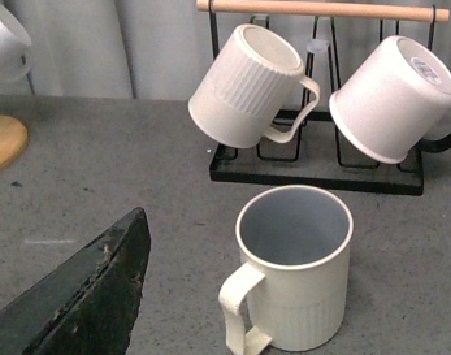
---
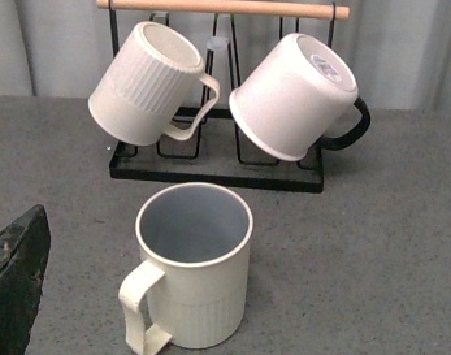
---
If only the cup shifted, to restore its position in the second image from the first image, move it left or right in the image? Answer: Left
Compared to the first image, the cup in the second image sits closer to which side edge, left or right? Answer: Left
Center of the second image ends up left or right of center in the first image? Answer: Right
